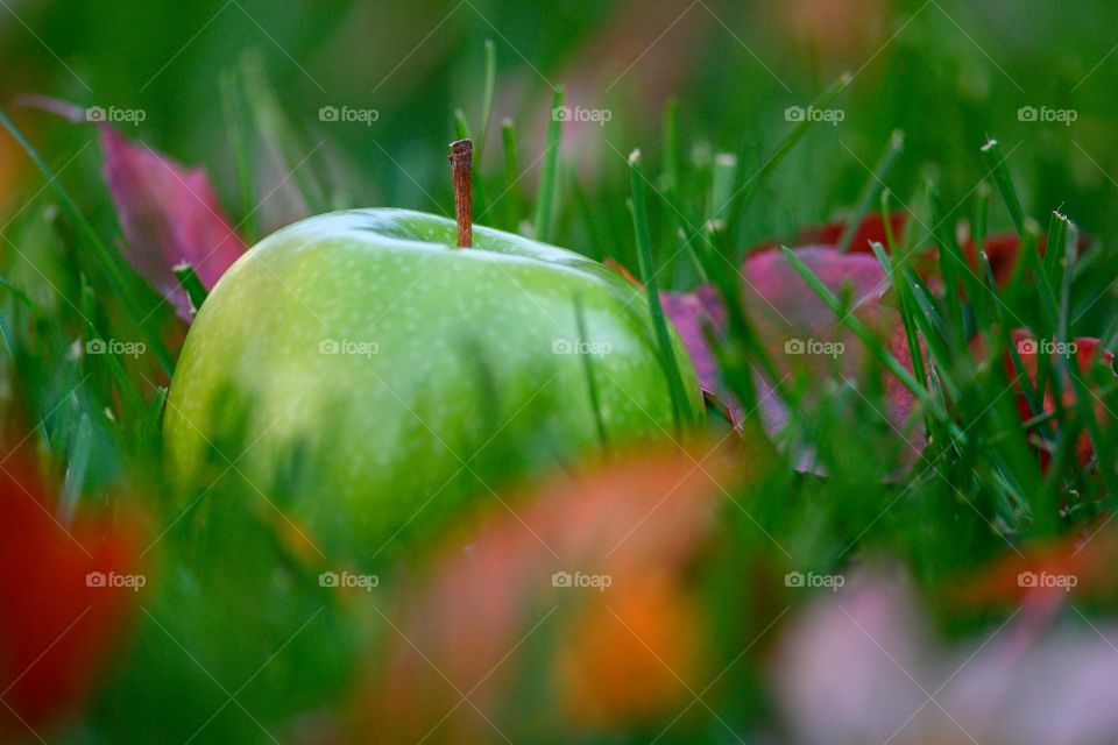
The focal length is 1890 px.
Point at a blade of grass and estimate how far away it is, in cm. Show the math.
Position in the image: (655, 295)
Opposite edges: (634, 150), (680, 430)
Apparent span = sqrt((680 - 634)**2 + (430 - 150)**2) = 284 px
True span ~ 4.0 cm
Distance = focal length * true span / apparent span = 1890 * 4.0 / 284 = 26.6 cm
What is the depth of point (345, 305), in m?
0.258
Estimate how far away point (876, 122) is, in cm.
42.6
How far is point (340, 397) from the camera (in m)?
0.251
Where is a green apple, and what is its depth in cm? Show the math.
Position in the image: (411, 373)
Opposite edges: (169, 396), (681, 349)
Apparent span = sqrt((681 - 169)**2 + (396 - 349)**2) = 514 px
True span ~ 7.0 cm
Distance = focal length * true span / apparent span = 1890 * 7.0 / 514 = 25.7 cm
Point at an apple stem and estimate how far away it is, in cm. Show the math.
Position in the image: (462, 190)
Opposite edges: (460, 140), (466, 247)
Apparent span = sqrt((466 - 460)**2 + (247 - 140)**2) = 107 px
True span ~ 1.6 cm
Distance = focal length * true span / apparent span = 1890 * 1.6 / 107 = 28.3 cm
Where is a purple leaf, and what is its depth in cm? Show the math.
Position in the image: (798, 327)
Opposite edges: (665, 311), (905, 339)
Apparent span = sqrt((905 - 665)**2 + (339 - 311)**2) = 242 px
True span ~ 3.9 cm
Distance = focal length * true span / apparent span = 1890 * 3.9 / 242 = 30.5 cm
